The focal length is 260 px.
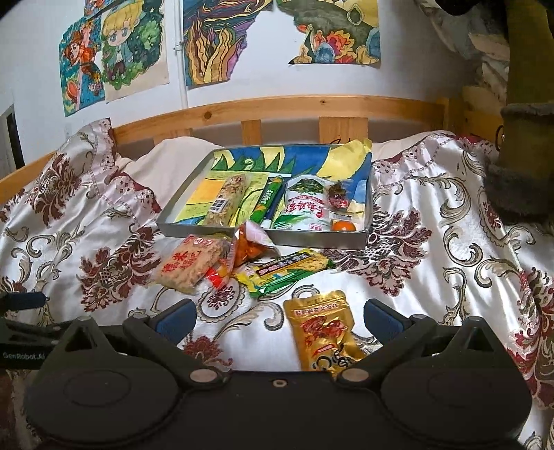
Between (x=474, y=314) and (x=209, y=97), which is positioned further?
(x=209, y=97)

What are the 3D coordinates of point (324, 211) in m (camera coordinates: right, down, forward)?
(0.067, -0.042, 0.396)

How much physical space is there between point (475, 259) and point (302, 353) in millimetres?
236

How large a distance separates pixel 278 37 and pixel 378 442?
73.0 cm

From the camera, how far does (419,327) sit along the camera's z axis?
7.8 centimetres

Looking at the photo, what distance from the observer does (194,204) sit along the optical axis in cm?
49.1

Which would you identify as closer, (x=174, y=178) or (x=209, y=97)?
(x=174, y=178)

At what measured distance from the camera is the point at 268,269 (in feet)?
1.002

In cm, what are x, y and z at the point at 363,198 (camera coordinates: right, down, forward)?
(13.1, -6.5, 39.5)

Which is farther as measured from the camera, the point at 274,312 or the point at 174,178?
the point at 174,178

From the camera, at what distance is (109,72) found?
0.560 meters

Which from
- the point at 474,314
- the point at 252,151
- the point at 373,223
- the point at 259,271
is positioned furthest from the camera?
the point at 252,151

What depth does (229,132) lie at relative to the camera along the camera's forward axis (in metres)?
0.609

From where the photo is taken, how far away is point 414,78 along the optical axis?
51.6 centimetres

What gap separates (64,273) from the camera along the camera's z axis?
287mm

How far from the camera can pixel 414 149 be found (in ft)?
1.439

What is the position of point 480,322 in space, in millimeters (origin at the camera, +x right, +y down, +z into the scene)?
(74, 31, 71)

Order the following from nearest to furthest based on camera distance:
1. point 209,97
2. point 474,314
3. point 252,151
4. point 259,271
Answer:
point 474,314, point 259,271, point 252,151, point 209,97

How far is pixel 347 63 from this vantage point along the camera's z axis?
531mm

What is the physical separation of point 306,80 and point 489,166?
1.625ft

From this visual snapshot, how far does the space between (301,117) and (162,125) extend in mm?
369

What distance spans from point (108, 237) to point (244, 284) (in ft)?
0.939

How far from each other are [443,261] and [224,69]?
66.0 centimetres
